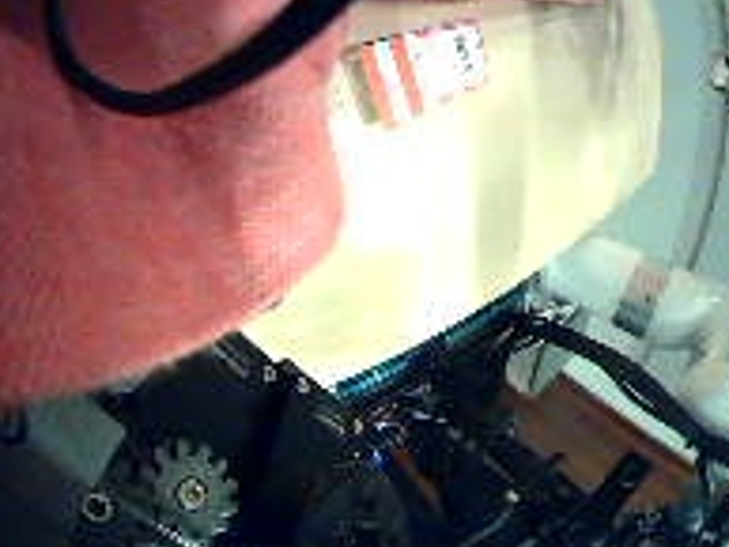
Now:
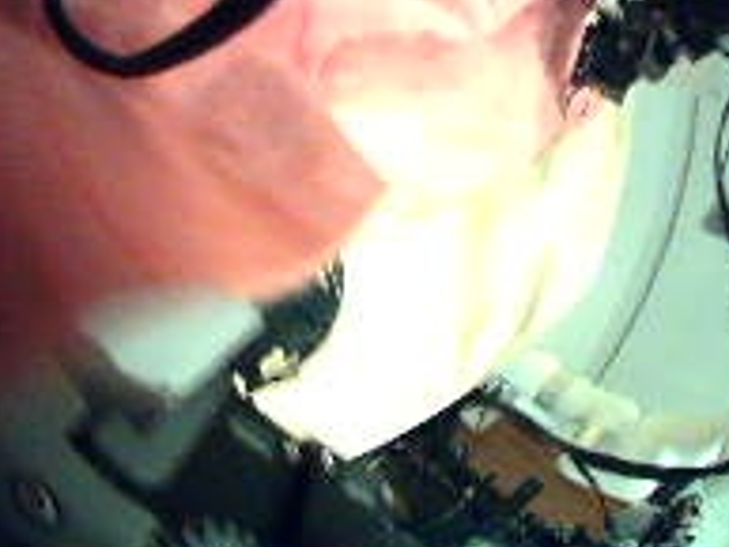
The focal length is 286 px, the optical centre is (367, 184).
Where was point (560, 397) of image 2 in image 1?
[657, 310]
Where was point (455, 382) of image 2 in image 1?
[467, 259]
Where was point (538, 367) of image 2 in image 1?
[611, 259]
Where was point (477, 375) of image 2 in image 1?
[513, 258]
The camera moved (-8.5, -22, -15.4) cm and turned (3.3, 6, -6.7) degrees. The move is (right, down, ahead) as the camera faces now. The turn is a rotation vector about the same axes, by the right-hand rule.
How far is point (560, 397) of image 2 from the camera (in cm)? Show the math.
In image 1: (657, 310)
Lens distortion: too large to triangulate
Depth ≈ 37.5 cm
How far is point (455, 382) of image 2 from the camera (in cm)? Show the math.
In image 1: (467, 259)
Lens distortion: too large to triangulate
Depth ≈ 36.0 cm
